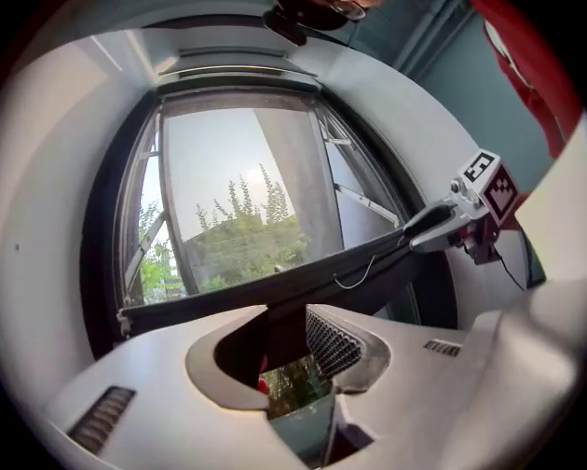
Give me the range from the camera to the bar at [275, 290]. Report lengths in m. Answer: 0.183 m
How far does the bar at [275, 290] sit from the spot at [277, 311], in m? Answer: 0.028 m
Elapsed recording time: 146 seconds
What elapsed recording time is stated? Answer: The stated elapsed recording time is 146 seconds.
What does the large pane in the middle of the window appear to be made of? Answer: It appears to be made of transparent glass.
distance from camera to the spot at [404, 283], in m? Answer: 0.278 m
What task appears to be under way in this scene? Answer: A gripper device appears to be in use near an open window, possibly to open or close it.
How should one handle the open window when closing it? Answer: Slowly, keeping fingers clear of the frame.
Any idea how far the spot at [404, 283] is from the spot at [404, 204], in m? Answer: 0.230 m
